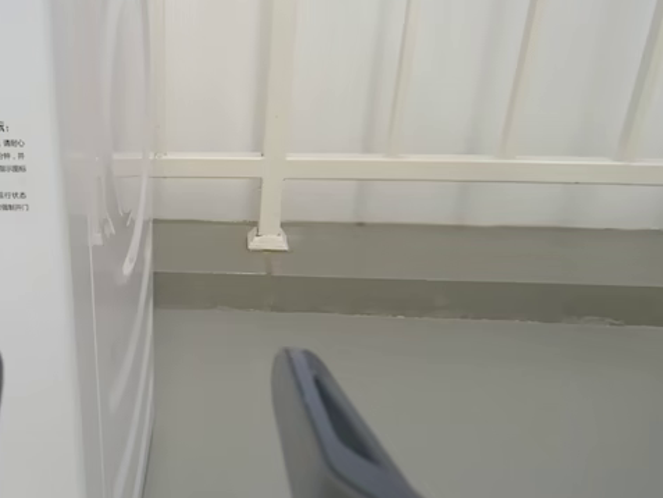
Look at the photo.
Any low kerb in view? Yep.
Pixel <647, 391> is how far from the white railing at <477, 166>? About 15.5 inches apart.
Give me the range from the camera to pixel <612, 412>. I'd estimate 39.3 inches.
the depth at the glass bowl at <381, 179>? I can't find the glass bowl in this picture.
In this photo, does pixel <248, 299> lie less than 30 inches from the point the shot was taken from? Nope.
